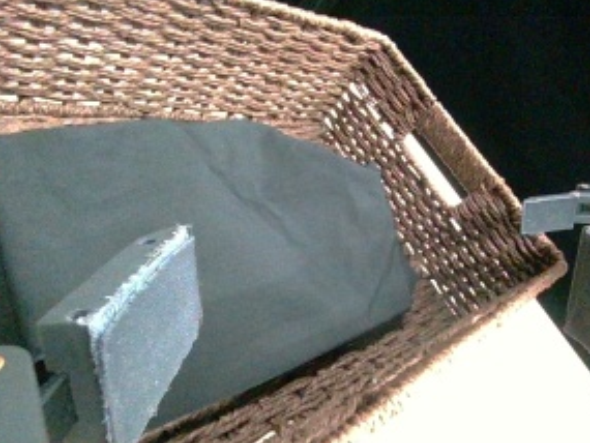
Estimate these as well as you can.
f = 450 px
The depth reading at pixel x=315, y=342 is 27.8 cm.
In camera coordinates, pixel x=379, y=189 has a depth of 35.9 cm.
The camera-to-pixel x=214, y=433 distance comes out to 24.2 cm.
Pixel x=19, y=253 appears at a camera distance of 18.5 cm.
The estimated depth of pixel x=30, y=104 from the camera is 30.1 cm.
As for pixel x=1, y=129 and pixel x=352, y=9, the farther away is pixel x=352, y=9.
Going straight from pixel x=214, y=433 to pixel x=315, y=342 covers 7.6 cm.
